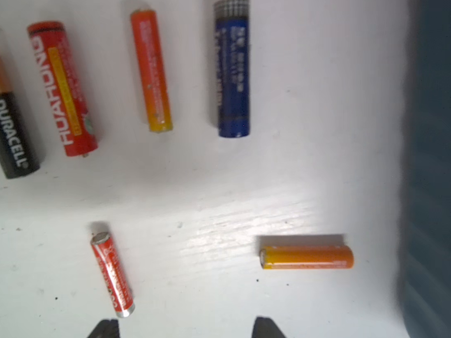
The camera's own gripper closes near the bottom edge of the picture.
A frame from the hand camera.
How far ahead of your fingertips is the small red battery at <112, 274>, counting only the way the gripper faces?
3.8 cm.
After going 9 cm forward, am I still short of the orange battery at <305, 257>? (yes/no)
No.
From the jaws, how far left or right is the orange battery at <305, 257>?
5.6 cm to the right.
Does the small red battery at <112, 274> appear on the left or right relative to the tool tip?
Left.
